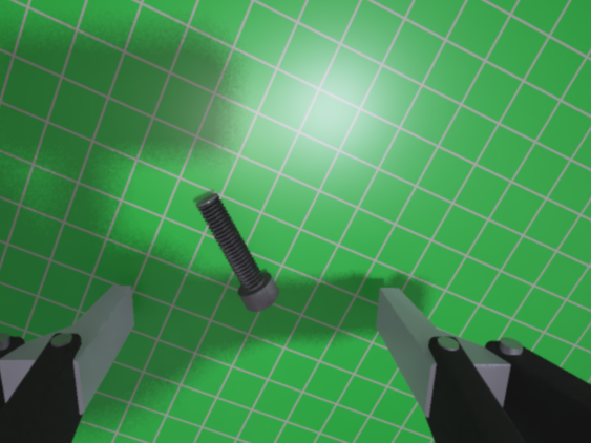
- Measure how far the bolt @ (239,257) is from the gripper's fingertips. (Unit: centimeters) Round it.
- 2 cm in a straight line.
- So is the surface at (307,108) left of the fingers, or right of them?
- I'd say right.
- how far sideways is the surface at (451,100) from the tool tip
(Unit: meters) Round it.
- Approximately 0.06 m right.
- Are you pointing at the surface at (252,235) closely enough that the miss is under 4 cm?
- Yes
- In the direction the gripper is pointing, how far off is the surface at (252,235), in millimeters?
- Roughly 6 mm ahead of the tips.
